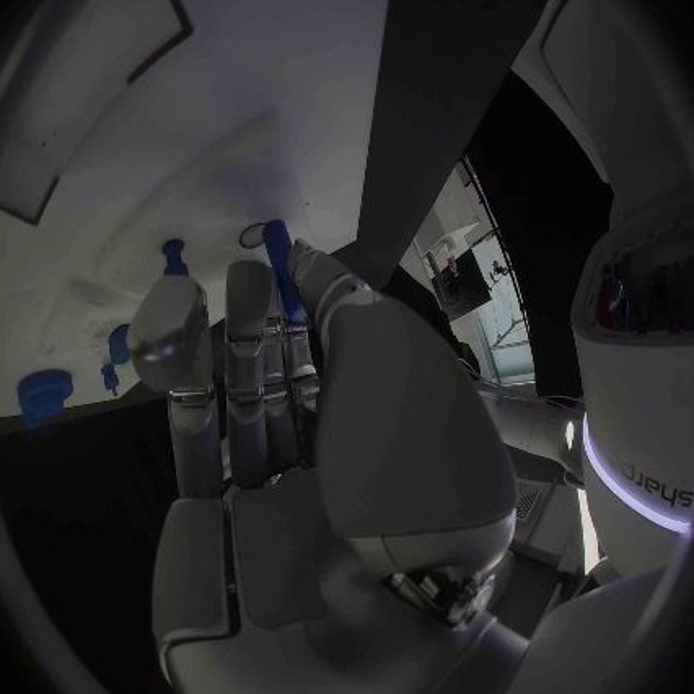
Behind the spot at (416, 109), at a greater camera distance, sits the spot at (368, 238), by 15.0 cm.
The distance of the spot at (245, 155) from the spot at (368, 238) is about 18.6 cm.
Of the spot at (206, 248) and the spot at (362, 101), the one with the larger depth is the spot at (206, 248).
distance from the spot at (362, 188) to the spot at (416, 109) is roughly 6.1 cm
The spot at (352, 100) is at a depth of 7.4 cm.
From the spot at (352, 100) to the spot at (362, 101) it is 0.6 cm.
